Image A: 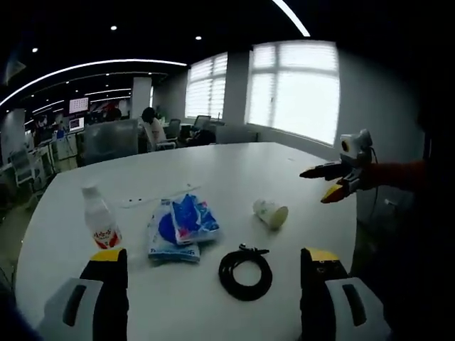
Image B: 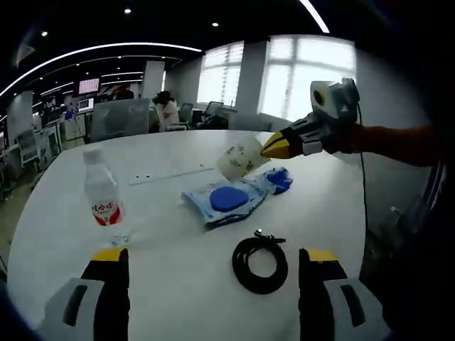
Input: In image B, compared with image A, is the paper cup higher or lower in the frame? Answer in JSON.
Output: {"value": "higher"}
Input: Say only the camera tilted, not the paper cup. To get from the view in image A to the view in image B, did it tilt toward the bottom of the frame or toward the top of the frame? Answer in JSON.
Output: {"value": "toward the bottom of the frame"}
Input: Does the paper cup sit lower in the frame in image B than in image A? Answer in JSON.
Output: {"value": "no"}
